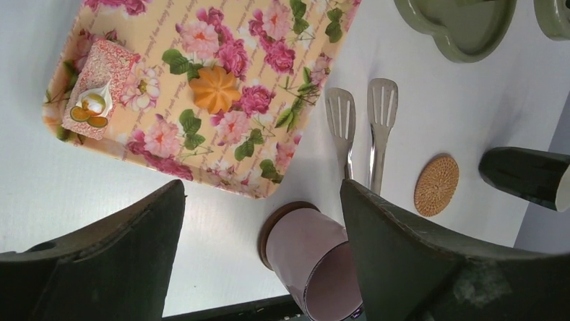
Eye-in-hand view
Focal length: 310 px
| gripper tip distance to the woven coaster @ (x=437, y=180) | 416 millimetres |
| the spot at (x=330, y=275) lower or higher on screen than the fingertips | lower |
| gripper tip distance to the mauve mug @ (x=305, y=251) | 158 millimetres |
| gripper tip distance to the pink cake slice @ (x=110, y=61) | 140 millimetres |
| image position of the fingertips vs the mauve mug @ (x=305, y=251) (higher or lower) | higher |
